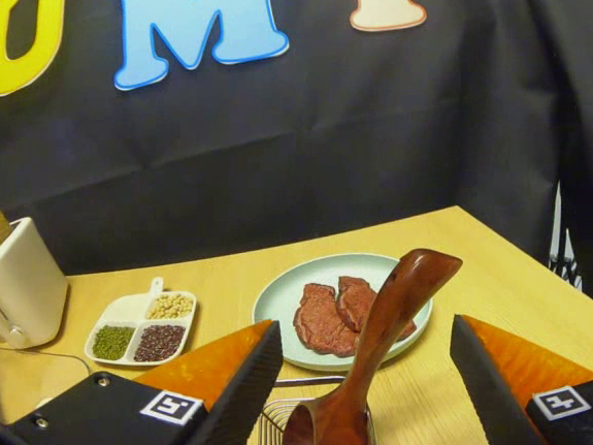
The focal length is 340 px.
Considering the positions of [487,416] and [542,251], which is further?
[542,251]

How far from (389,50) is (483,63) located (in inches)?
7.87

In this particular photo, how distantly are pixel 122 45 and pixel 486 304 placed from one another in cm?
73.2

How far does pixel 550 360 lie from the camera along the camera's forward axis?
82 mm

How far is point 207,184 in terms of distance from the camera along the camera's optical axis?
60.0 cm

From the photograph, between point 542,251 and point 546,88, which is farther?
point 542,251

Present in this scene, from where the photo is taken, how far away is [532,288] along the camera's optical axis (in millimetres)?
299

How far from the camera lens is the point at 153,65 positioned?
50.3 cm

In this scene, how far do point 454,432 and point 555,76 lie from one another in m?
0.684

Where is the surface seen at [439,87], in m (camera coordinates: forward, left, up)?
(0.537, -0.264, 0.290)

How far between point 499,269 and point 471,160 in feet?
1.125

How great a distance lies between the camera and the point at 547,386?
68 mm

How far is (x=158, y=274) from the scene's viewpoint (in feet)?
1.738

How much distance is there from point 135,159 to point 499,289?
627mm

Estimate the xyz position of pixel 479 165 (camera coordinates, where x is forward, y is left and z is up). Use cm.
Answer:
(59.3, -36.9, 12.7)

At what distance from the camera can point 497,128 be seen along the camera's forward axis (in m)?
0.543

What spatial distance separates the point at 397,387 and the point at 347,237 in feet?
1.034

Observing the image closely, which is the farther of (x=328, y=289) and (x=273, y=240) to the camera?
(x=273, y=240)

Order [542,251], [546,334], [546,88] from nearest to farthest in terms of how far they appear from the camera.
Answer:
[546,334] < [546,88] < [542,251]

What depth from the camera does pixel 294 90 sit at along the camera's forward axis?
1.788 ft

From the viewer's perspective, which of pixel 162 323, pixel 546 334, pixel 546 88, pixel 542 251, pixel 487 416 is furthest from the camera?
pixel 542 251

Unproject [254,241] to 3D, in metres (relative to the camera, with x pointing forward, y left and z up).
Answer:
(0.656, 0.085, -0.042)

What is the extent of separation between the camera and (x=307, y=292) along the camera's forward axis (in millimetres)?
389
